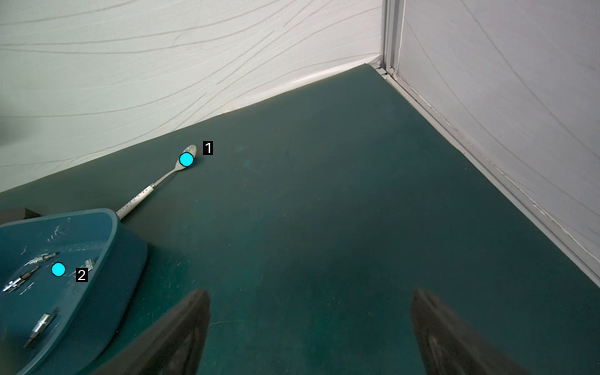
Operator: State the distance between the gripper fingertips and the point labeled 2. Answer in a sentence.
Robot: From the end effector fingertips to the point labeled 2 it is 0.419m.
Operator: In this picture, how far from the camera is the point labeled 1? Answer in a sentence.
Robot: The camera sees the point labeled 1 at a depth of 0.393m.
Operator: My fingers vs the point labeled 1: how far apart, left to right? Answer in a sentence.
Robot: The left/right gap between the gripper fingers and the point labeled 1 measures 0.222m left.
